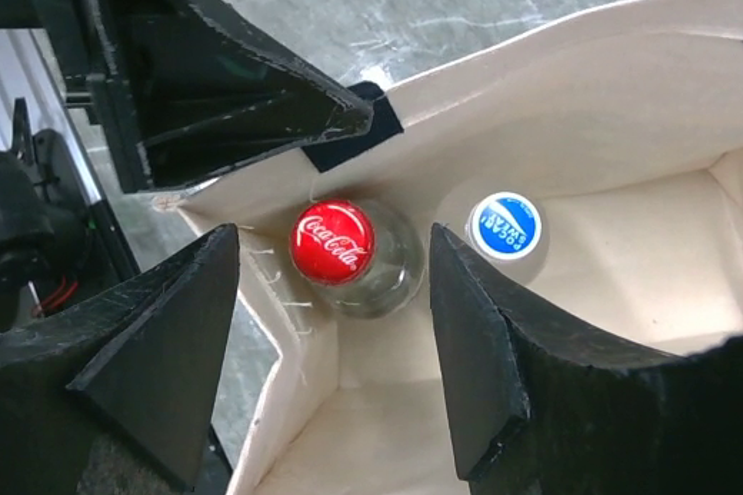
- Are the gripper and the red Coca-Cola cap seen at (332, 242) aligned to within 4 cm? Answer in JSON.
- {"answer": true}
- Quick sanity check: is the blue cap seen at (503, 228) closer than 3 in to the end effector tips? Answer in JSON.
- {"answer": false}
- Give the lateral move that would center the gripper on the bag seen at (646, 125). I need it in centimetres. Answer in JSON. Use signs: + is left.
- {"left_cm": -16.6}
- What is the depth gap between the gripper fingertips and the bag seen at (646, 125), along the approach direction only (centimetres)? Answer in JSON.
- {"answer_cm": 13.3}
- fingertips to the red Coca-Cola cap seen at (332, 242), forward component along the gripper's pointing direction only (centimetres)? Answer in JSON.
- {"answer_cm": 1.2}
